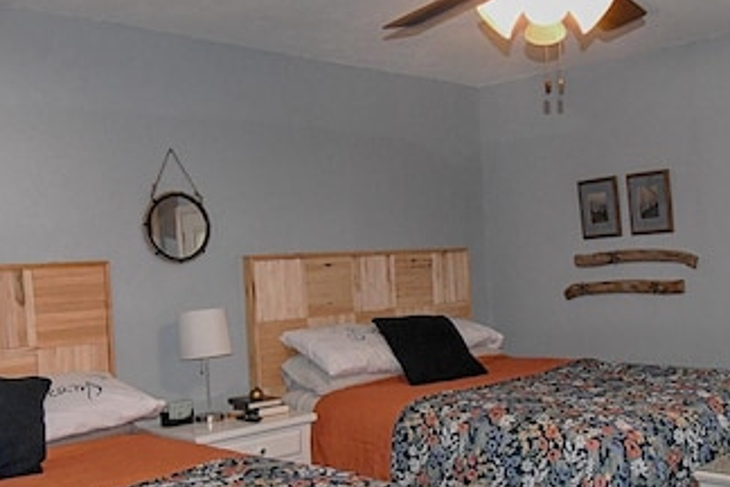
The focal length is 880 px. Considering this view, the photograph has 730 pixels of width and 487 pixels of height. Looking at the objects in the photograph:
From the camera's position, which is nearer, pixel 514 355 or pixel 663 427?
pixel 663 427

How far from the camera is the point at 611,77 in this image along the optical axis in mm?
4782

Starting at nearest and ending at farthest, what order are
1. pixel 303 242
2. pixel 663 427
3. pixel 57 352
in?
pixel 663 427 → pixel 57 352 → pixel 303 242

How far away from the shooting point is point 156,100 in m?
4.12

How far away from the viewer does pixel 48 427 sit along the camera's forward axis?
3.12 meters

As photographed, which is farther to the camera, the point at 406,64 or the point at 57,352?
the point at 406,64

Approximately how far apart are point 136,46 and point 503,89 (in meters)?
2.26

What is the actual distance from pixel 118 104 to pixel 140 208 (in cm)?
45

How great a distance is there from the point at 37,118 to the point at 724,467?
2.99 m

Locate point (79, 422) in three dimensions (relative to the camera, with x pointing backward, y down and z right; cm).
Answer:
(-320, 63, -98)

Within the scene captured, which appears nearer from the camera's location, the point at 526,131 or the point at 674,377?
the point at 674,377

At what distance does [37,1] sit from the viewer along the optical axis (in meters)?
3.68

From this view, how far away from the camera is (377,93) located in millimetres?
4964

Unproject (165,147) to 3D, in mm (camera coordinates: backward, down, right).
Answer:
(-4126, -423, -878)

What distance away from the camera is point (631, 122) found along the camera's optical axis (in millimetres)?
4707

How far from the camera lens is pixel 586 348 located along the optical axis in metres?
4.96

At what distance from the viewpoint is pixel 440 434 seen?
3331 millimetres

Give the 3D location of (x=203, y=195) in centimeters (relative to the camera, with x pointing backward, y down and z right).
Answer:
(-423, -22, -73)

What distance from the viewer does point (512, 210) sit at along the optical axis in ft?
17.6

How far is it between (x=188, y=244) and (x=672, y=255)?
246 centimetres

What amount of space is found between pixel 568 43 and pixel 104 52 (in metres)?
2.22

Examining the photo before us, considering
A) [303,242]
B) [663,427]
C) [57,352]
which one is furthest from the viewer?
[303,242]

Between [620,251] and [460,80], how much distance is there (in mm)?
1422
